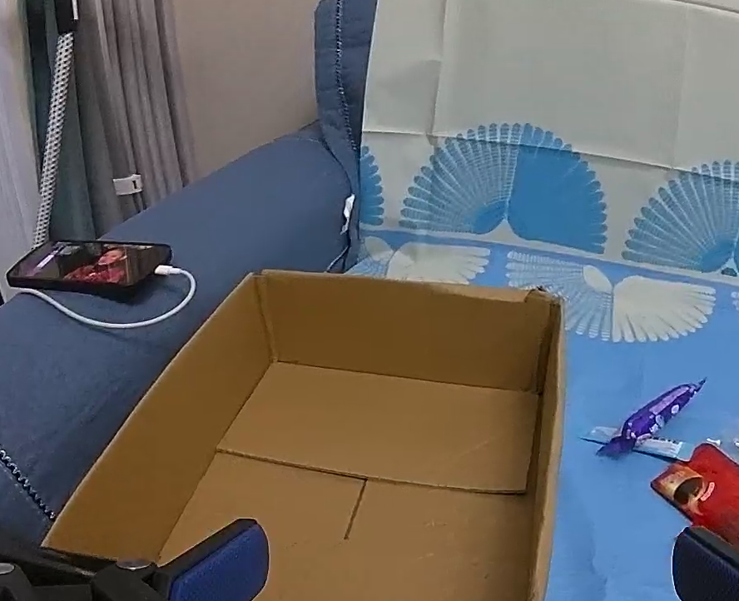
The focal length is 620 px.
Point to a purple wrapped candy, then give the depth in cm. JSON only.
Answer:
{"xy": [657, 413], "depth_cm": 51.5}

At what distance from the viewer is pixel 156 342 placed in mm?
512

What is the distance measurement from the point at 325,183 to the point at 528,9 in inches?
13.77

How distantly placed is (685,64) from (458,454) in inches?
22.01

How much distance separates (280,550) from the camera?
42.7 centimetres

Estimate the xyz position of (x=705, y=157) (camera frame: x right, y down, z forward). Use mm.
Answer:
(413, -193, 691)

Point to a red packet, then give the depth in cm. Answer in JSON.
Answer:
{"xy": [727, 500], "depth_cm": 43.8}

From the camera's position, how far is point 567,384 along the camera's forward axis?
612mm

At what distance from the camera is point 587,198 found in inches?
30.31

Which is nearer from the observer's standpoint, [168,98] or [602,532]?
[602,532]

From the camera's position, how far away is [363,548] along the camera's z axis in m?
0.423

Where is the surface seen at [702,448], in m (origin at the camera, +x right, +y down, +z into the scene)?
(0.301, 0.130, 0.495)

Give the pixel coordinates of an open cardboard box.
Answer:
(544, 424)

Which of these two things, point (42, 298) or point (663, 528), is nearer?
point (663, 528)

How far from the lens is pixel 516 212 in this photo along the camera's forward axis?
81.3 centimetres

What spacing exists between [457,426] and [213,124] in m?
0.925

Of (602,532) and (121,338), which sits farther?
(121,338)

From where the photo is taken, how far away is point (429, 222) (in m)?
0.858

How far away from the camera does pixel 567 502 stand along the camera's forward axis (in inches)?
18.78

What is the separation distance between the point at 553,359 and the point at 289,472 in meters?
0.234
